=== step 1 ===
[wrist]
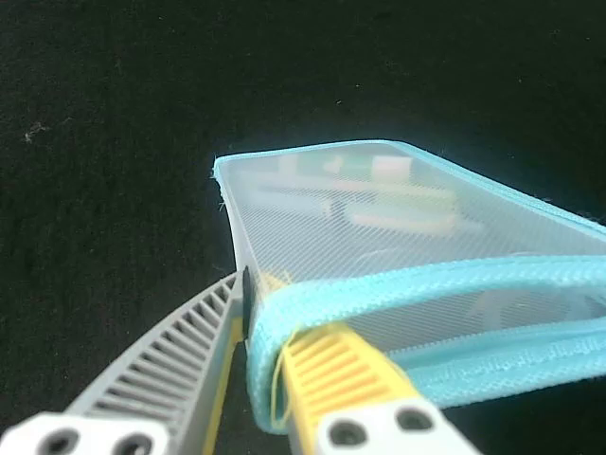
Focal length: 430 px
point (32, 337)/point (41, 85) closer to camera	point (32, 337)
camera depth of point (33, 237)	31.1 cm
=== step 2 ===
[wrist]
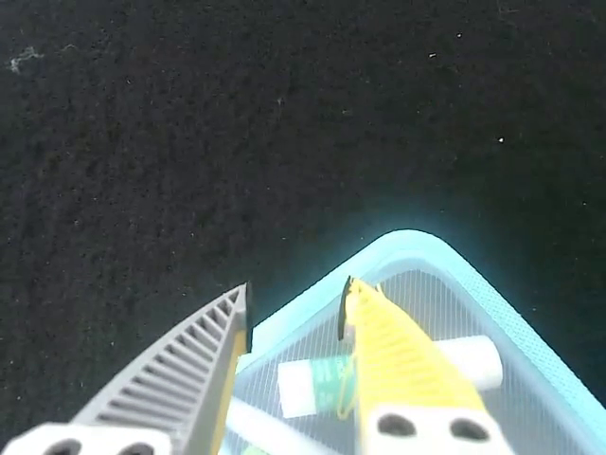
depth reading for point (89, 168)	22.7 cm
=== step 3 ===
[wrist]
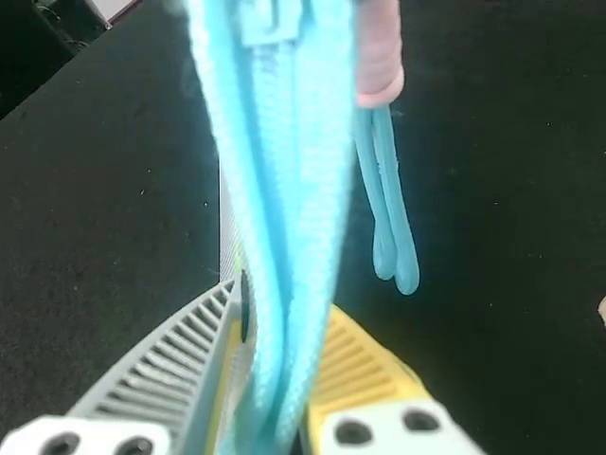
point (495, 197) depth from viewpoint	27.7 cm
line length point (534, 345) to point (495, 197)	9.4 cm
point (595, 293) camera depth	23.2 cm
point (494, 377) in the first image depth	13.4 cm
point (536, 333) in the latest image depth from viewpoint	23.1 cm
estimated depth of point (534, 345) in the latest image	22.9 cm
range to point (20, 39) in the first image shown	39.0 cm
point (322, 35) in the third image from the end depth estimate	37.5 cm
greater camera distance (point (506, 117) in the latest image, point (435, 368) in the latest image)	point (506, 117) in the latest image
